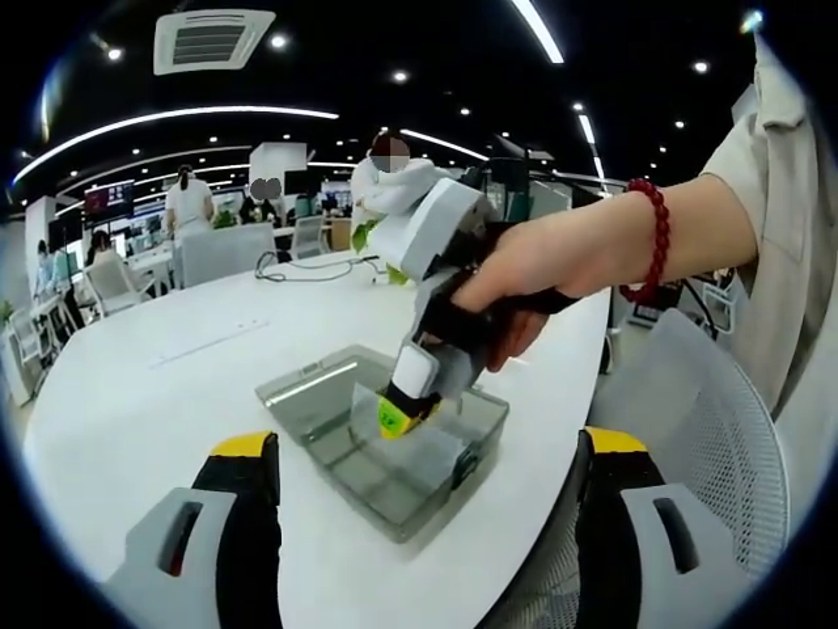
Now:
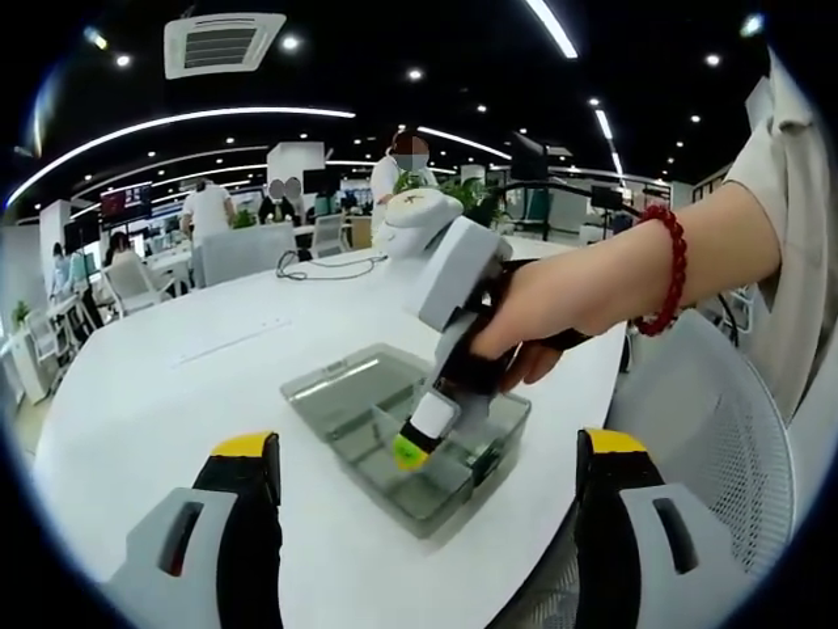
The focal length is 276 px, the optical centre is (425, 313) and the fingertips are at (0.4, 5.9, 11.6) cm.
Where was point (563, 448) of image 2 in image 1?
[542, 452]
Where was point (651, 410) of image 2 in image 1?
[633, 412]
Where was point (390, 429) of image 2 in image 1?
[367, 430]
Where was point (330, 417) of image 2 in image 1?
[306, 419]
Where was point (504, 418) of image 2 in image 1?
[481, 421]
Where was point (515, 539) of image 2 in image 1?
[495, 543]
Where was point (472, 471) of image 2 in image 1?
[450, 471]
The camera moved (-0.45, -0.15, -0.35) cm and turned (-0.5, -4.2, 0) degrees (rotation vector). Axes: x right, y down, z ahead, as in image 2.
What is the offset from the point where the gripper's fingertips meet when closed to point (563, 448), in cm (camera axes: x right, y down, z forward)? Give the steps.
In image 1: (542, 452)
Lens distortion: too large to triangulate
Depth ≈ 23.3 cm
Right of the camera ≈ 14.2 cm
Down from the camera ≈ 13.9 cm
Offset = (right, down, depth) - fingertips = (14.2, 13.9, 23.3) - (0.4, 5.9, 11.6) = (13.8, 8.0, 11.7) cm
Would the fingertips close on that exact spot? no
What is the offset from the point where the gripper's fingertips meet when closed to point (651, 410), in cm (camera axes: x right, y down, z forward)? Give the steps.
In image 1: (633, 412)
Lens distortion: too large to triangulate
Depth ≈ 20.2 cm
Right of the camera ≈ 23.5 cm
Down from the camera ≈ 10.2 cm
Offset = (right, down, depth) - fingertips = (23.5, 10.2, 20.2) - (0.4, 5.9, 11.6) = (23.1, 4.3, 8.6) cm
Would the fingertips close on that exact spot? no
